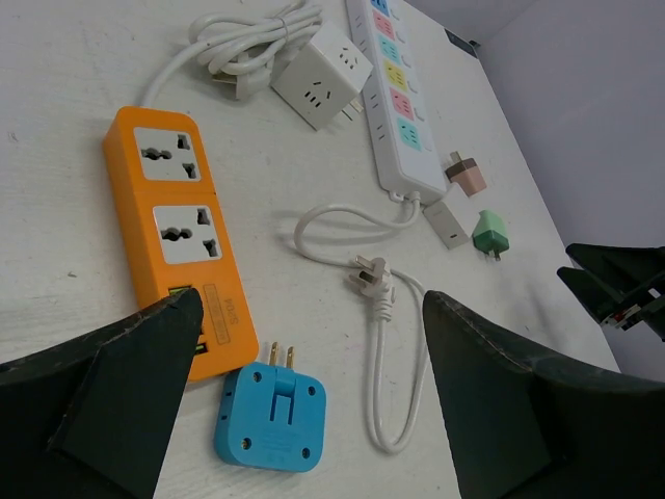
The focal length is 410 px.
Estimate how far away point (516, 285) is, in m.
0.539
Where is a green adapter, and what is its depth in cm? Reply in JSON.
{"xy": [490, 234], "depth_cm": 48.9}
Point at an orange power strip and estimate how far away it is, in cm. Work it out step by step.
Position in the image: (167, 205)
Opposite edges: (138, 108), (212, 375)
Size in pixels = sqrt((212 - 138)**2 + (375 - 108)**2) = 277 px
True size ~ 15.6 cm
Distance from the camera = focal length * true size / size in pixels = 410 * 15.6 / 277 = 23.1 cm
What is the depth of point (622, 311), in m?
0.440
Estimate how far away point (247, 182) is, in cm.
30.8
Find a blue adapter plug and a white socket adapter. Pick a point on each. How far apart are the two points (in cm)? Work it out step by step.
Blue adapter plug: at (271, 421), depth ~ 23.2 cm
White socket adapter: at (328, 72), depth ~ 33.7 cm
Gap in the image plane ~ 24.8 cm
Depth gap = 33.7 - 23.2 = 10.5 cm
Straight-line distance = sqrt(gap in the image plane**2 + depth gap**2) = sqrt(24.8**2 + 10.5**2) = 26.9 cm
